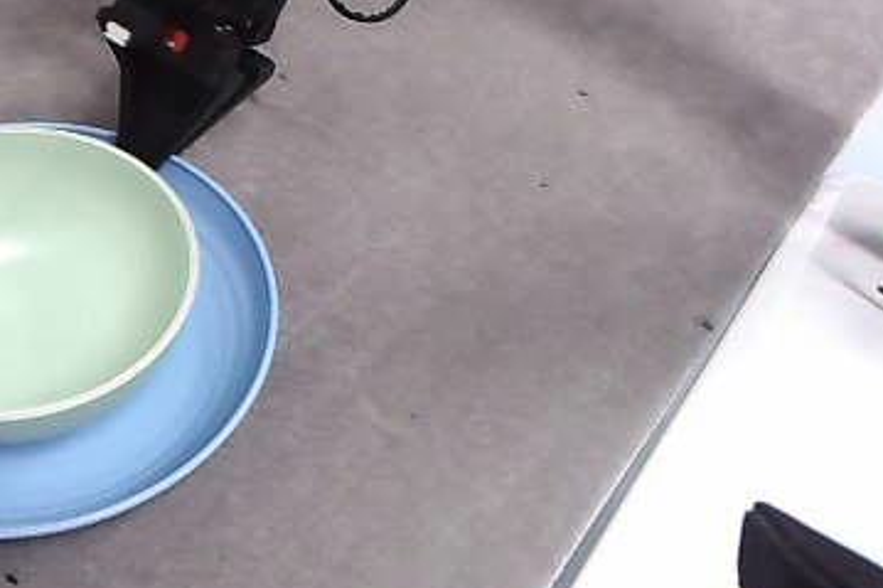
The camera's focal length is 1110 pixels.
To reach the blue plate at pixel x=195, y=409, the hand has to go left.
In the gripper's forward direction, the gap from the tips to the blue plate at pixel x=195, y=409 measures 291 mm.
Taken left-right from the claw, the green bowl at pixel x=6, y=279 is located 141 mm to the left.
The approach depth from the fingertips to the green bowl at pixel x=6, y=279 is about 346 mm.
